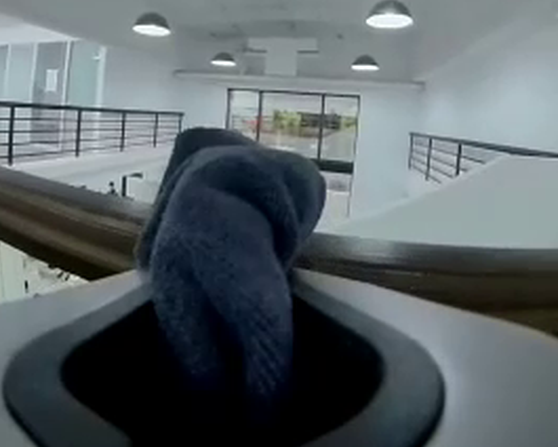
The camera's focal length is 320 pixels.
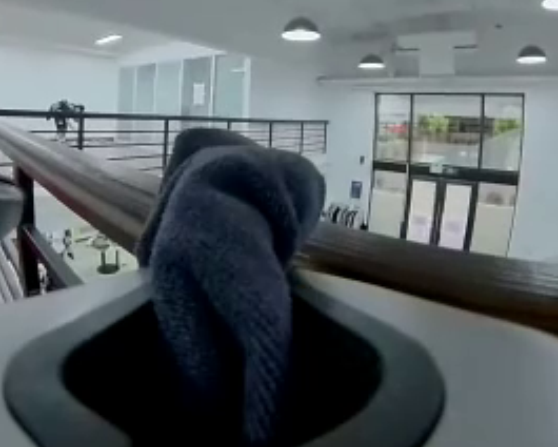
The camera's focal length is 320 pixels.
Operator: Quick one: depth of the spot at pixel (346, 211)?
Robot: 27.3 feet or so.
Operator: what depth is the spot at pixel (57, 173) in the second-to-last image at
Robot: 13.3 feet from the camera.
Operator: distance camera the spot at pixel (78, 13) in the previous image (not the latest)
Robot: Approximately 11.6 feet.
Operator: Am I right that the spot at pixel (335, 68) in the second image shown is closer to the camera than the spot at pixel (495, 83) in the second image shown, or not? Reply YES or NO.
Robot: NO
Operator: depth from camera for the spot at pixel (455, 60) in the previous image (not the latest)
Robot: Looks like 14.7 feet.
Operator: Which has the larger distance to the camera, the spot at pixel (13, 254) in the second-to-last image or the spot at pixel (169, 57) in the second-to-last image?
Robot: The spot at pixel (169, 57) in the second-to-last image is further away.
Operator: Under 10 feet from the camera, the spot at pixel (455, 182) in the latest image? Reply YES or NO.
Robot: NO
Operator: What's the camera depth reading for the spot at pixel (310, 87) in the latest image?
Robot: It's 24.1 feet away.
